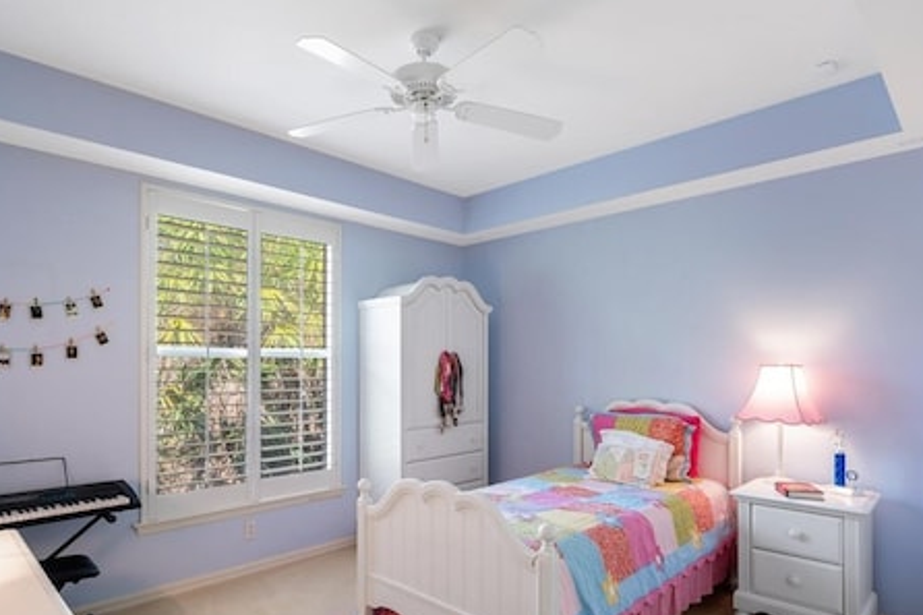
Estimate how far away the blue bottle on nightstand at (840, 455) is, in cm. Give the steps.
Endpoints: (839, 430), (840, 487)
True span ≈ 29.6 cm
Apparent span = √((840 − 839)² + (487 − 430)²) = 57 px
Focal length ≈ 560 px
Depth = focal length × true span ÷ apparent span = 560 × 29.6 ÷ 57 = 290.8 cm
